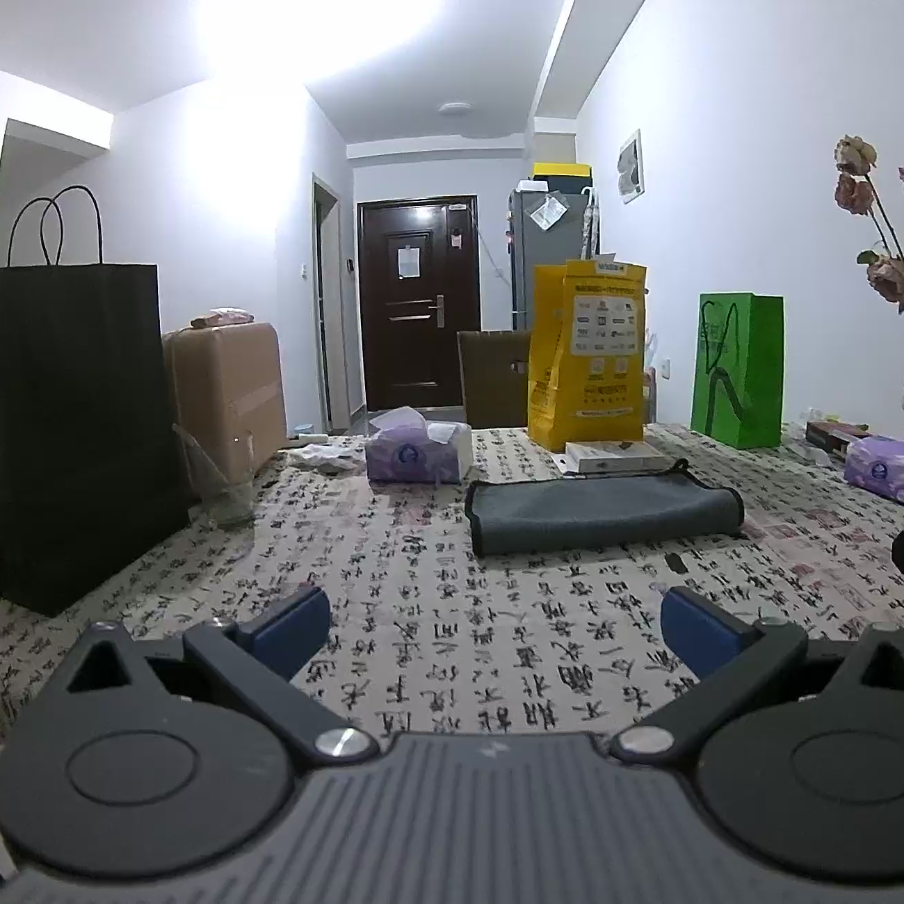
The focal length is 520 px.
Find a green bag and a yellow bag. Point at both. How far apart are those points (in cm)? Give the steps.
Green bag: pixel (740, 337), depth ≈ 80.3 cm
Yellow bag: pixel (590, 306), depth ≈ 76.4 cm
Offset across the image ≈ 27.6 cm
Depth offset = 80.3 − 76.4 = 3.9 cm
Straight-line distance = √(offset across the image² + depth offset²) = √(27.6² + 3.9²) = 27.9 cm
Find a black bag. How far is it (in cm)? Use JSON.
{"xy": [56, 381], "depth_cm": 35.2}
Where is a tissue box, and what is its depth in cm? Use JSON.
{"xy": [902, 472], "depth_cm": 53.7}
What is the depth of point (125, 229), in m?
2.481
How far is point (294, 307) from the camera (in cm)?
312.2
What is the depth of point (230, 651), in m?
0.079
